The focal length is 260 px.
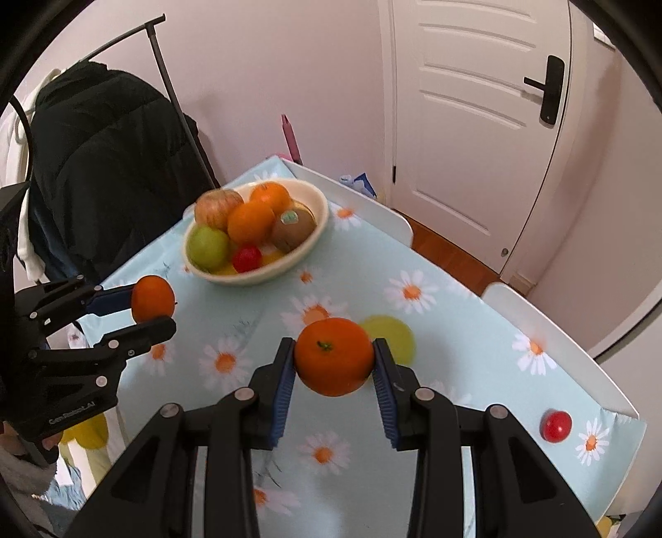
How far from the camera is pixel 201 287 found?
292 mm

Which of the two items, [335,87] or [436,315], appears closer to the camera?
[436,315]

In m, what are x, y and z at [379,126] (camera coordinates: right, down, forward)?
(0.241, -0.788, 1.093)

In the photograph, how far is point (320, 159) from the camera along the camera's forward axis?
1011 millimetres

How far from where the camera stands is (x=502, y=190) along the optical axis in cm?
85.3

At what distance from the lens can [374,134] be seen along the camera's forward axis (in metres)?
1.11

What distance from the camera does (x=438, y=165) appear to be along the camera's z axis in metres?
1.05

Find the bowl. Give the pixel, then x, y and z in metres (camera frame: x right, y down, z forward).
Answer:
[308,244], at (-0.024, -0.039, 0.265)

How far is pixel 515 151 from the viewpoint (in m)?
0.69

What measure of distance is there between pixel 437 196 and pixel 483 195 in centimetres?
27.2

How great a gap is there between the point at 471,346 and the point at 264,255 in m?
0.25

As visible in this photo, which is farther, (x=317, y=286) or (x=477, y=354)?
(x=317, y=286)

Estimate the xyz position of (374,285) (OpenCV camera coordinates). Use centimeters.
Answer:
(4.5, 0.4, 26.6)

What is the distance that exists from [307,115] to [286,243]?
0.82 metres

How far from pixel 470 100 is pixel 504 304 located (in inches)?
37.98

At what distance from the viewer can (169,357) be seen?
23.4 centimetres

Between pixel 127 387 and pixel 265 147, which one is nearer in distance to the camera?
pixel 127 387

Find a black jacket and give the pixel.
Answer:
[104,157]

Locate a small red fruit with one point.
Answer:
(557, 425)

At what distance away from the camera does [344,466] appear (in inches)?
6.41
